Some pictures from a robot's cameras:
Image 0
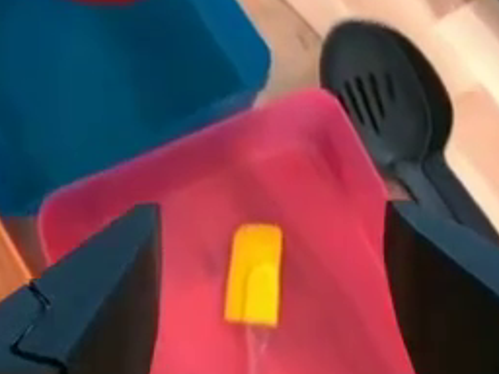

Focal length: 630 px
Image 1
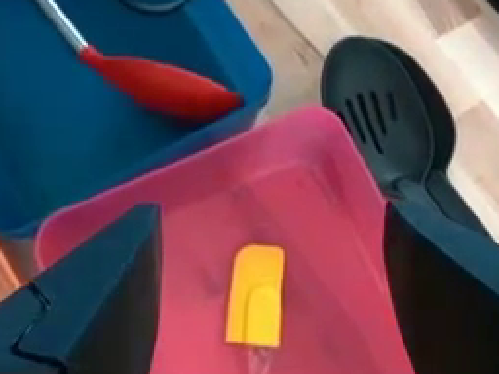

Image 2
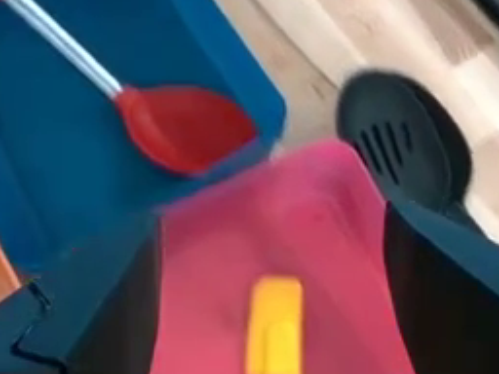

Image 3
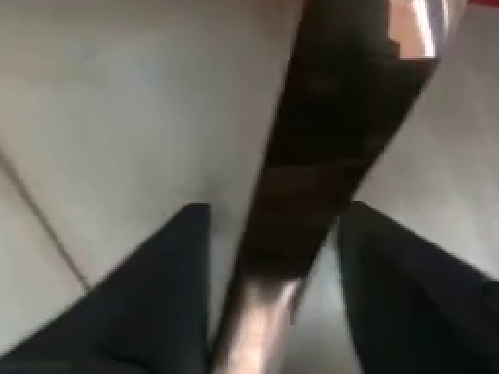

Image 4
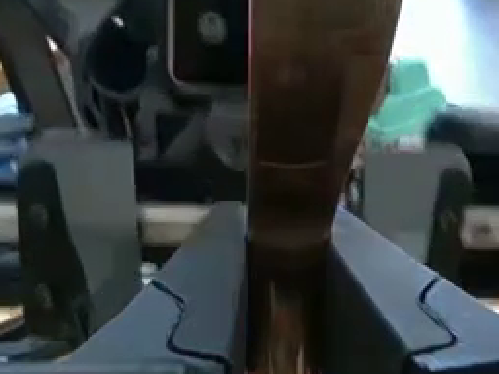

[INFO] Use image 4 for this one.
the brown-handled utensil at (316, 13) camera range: 7.0 cm
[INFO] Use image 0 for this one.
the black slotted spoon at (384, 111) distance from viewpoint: 42.0 cm
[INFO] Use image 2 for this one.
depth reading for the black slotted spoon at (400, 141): 42.1 cm
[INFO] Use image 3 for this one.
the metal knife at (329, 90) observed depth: 8.5 cm
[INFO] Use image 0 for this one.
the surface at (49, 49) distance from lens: 44.9 cm
